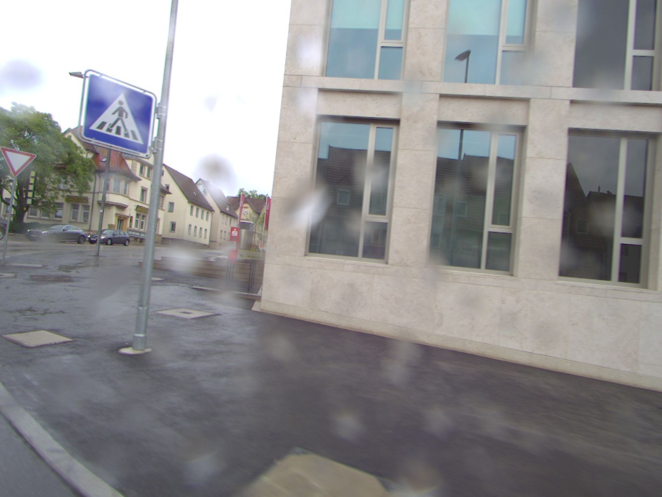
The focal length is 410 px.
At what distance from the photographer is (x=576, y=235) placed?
890 cm

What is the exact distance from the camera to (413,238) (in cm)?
899

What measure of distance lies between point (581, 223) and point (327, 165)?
5.73m

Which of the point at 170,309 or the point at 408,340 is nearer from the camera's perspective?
the point at 170,309

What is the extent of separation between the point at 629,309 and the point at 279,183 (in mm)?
7893

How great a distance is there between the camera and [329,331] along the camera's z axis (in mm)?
8686

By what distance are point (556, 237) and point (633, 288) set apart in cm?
193

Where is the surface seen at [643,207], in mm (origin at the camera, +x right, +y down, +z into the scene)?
(6706, -845, 8778)

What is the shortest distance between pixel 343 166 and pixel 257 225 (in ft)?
130

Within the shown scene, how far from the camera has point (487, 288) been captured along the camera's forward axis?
8.74m

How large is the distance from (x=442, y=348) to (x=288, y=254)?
3.91m

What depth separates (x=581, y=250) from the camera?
887cm

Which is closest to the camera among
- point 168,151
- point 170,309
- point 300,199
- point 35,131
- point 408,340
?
point 35,131

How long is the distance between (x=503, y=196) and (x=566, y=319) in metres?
30.1

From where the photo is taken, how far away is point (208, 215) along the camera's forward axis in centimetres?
7467

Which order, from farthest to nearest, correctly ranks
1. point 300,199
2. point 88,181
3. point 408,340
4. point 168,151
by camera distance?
1. point 88,181
2. point 300,199
3. point 408,340
4. point 168,151

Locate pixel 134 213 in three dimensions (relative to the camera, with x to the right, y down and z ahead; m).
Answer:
(-25.09, -4.21, 52.19)

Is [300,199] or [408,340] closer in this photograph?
[408,340]

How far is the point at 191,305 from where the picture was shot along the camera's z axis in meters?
9.09

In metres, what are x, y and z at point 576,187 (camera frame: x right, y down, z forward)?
(5.35, -1.27, 8.94)

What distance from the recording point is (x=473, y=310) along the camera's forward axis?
343 inches

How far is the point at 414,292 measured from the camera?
8.92 m

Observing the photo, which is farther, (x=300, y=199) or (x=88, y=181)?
(x=88, y=181)
